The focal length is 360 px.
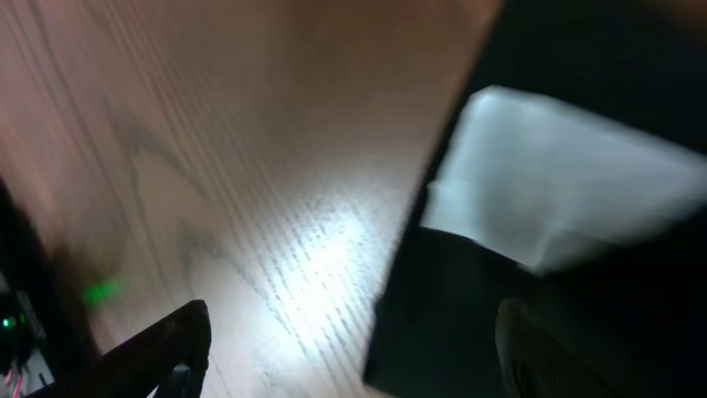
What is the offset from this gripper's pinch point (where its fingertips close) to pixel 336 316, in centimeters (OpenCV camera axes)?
(-0.8, 3.7, 12.2)

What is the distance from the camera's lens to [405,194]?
193 millimetres

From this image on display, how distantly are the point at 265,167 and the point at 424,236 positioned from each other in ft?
0.347

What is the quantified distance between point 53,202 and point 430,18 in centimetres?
34.1

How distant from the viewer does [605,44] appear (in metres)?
0.153

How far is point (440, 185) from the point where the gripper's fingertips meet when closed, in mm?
109

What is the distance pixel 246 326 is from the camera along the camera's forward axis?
0.244 m

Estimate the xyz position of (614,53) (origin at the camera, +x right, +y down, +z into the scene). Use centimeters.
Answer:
(11.3, -6.1, 15.2)

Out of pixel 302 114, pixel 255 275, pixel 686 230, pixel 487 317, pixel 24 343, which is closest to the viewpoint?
pixel 686 230

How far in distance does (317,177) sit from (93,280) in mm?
234

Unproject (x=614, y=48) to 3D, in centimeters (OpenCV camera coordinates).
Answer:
(11.3, -6.4, 15.1)

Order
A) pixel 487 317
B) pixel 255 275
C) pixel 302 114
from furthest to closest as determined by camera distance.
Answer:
pixel 255 275
pixel 302 114
pixel 487 317

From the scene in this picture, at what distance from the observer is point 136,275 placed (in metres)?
0.280

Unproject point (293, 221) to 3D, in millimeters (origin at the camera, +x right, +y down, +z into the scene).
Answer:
(-35, 15, 221)

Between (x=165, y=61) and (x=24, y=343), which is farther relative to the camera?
(x=24, y=343)

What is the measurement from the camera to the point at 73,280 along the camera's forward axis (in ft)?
1.024

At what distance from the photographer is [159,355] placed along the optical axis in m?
0.071

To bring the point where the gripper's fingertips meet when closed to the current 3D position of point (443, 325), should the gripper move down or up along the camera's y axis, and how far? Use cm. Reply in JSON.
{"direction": "down", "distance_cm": 3.4}

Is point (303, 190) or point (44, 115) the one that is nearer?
point (303, 190)

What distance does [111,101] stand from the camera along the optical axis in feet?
0.890

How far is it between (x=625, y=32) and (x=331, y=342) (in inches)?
8.47

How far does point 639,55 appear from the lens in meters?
0.149

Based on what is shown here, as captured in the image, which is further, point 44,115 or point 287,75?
point 44,115

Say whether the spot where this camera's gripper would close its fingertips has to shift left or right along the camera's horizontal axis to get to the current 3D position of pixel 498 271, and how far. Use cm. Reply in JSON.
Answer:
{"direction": "right", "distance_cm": 7.4}

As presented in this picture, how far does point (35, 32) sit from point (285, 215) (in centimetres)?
27.6

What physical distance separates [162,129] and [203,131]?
3.8 centimetres

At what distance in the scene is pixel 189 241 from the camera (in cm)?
25.5
